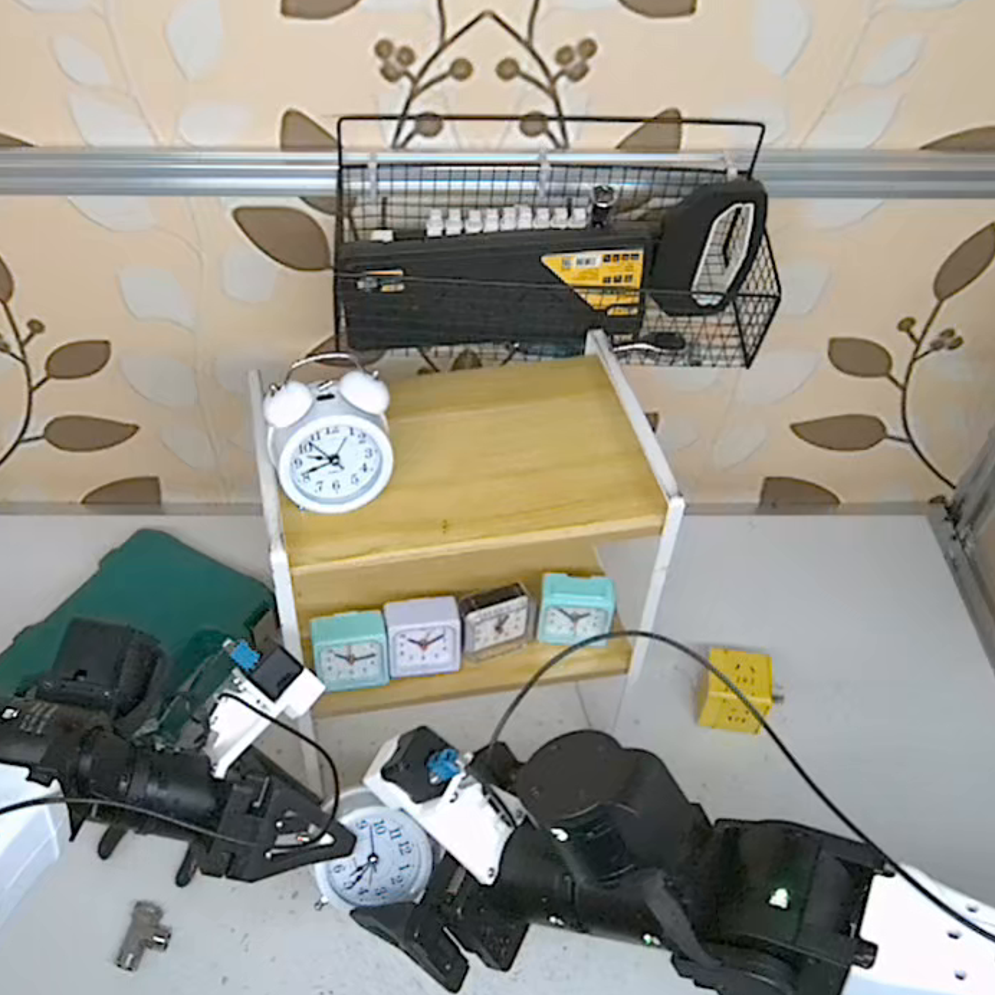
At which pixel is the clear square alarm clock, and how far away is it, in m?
(493, 623), 0.875 m
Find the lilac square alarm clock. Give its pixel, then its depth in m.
(424, 634), 0.860 m
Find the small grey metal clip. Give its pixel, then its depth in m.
(145, 929), 0.899 m
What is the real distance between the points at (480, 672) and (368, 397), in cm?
28.3
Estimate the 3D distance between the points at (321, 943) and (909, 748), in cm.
59.9
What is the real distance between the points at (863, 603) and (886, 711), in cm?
15.3
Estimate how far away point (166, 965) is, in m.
0.899
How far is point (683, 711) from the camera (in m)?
1.065
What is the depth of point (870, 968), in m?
0.467
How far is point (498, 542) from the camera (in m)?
0.750
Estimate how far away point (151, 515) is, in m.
1.267
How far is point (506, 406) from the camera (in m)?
0.842
